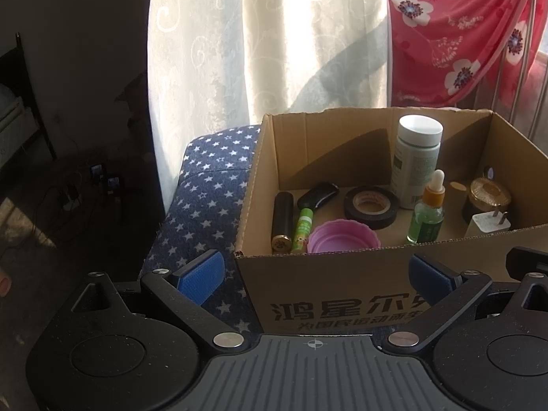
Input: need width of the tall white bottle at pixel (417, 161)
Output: 49 mm.
